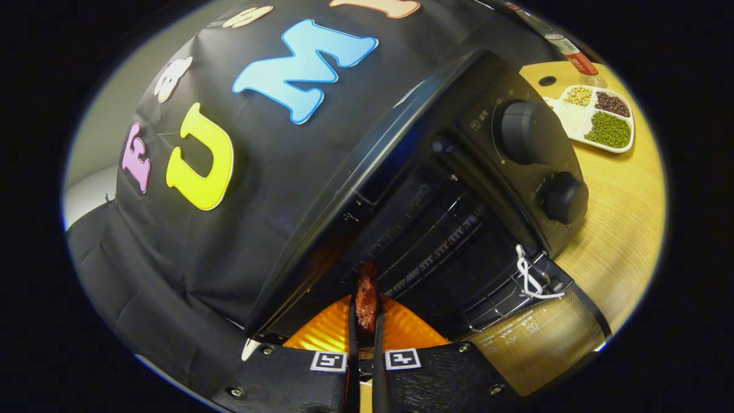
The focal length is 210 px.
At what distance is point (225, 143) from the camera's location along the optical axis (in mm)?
403

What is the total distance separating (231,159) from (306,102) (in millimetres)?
247

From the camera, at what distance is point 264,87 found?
35.7 centimetres

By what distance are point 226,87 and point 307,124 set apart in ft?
0.964

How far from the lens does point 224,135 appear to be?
39.5cm

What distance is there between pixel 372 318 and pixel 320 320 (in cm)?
2.9

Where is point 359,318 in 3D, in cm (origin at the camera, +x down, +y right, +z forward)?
(6.9, -0.4, 9.4)

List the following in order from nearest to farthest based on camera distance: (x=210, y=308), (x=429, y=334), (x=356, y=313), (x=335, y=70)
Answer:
(x=429, y=334) → (x=356, y=313) → (x=335, y=70) → (x=210, y=308)

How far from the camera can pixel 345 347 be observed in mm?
67

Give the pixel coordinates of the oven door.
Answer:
[536,339]

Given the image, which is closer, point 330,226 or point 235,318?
point 330,226

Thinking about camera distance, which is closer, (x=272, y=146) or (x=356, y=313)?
(x=356, y=313)

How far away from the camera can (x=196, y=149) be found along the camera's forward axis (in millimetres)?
403

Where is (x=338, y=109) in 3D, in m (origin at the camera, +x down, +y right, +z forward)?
(-0.234, -0.058, 0.383)

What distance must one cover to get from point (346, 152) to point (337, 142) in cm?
3.0

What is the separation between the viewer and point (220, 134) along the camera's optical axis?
1.290 feet

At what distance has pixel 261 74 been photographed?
34.2 centimetres

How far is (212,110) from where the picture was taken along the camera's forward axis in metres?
0.368
